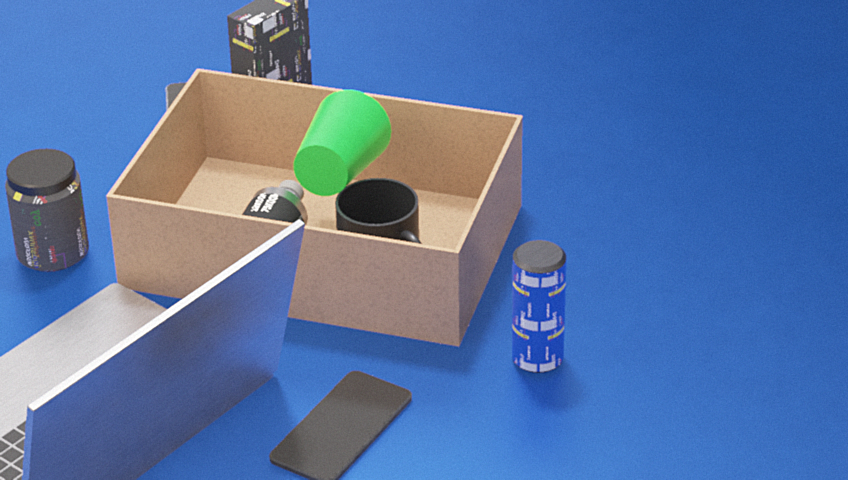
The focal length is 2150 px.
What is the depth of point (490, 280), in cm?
230.8
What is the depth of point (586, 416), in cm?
212.6
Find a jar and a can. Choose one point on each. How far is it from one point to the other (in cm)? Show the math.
Jar: at (46, 210), depth ≈ 227.8 cm
Can: at (538, 306), depth ≈ 212.6 cm
Gap across the image ≈ 52.2 cm
Depth gap = 227.8 - 212.6 = 15.2 cm
Total distance = sqrt(gap across the image^2 + depth gap^2) = sqrt(52.2^2 + 15.2^2) = 54.4 cm
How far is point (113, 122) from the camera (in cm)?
257.0
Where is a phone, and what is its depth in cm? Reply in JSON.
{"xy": [340, 427], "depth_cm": 210.7}
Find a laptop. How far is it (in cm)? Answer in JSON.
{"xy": [143, 371], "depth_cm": 194.1}
